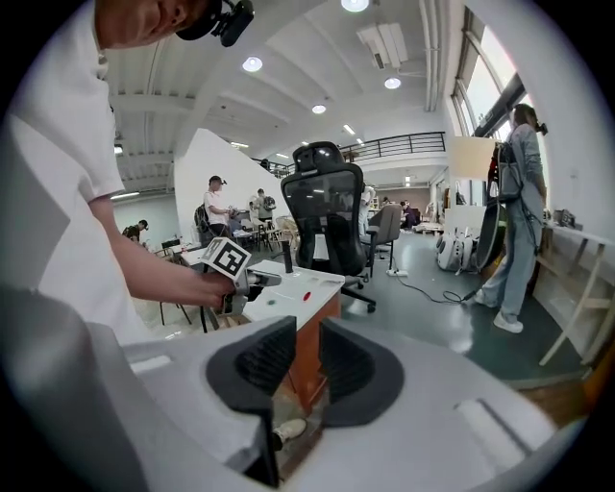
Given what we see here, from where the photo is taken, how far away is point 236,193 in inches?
148.38

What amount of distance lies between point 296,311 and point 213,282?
29.2 cm

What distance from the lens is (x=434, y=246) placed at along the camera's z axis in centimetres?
244.7

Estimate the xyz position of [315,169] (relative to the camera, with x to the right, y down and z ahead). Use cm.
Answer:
(3.8, -40.8, 71.9)

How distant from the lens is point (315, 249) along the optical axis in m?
0.897

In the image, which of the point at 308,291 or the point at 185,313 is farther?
the point at 185,313

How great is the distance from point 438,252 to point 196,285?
2.516m

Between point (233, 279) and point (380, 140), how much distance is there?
6770 mm

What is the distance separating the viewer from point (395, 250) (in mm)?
2492

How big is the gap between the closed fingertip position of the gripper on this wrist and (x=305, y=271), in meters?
0.673

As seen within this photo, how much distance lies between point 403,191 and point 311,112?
4979 mm

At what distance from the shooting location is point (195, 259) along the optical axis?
4.163 ft

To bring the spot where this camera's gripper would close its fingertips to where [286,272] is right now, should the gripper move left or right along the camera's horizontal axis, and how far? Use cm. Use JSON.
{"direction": "left", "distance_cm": 11.2}

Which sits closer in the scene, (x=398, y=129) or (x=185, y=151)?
(x=185, y=151)

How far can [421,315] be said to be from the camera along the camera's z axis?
89.9 centimetres

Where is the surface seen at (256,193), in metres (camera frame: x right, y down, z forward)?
(-1.686, -1.694, 4.375)

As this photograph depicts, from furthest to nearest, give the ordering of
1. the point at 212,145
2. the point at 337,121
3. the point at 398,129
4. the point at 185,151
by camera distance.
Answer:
the point at 337,121 → the point at 398,129 → the point at 212,145 → the point at 185,151

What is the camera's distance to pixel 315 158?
0.712 metres

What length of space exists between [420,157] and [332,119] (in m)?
3.810

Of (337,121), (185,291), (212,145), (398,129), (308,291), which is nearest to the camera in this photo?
(185,291)

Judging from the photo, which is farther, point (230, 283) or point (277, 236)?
point (277, 236)

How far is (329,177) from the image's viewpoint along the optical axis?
73.8cm

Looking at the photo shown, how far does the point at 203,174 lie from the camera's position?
2838 mm

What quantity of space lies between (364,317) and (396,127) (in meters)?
6.696

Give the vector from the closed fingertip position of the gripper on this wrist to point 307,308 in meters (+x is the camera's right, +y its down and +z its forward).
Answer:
(0.005, 0.161, 0.365)

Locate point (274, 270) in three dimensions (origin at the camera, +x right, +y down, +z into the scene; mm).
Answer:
(-204, 145, 846)

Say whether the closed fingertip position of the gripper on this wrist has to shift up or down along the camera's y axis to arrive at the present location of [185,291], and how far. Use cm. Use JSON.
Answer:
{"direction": "down", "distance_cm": 3.4}
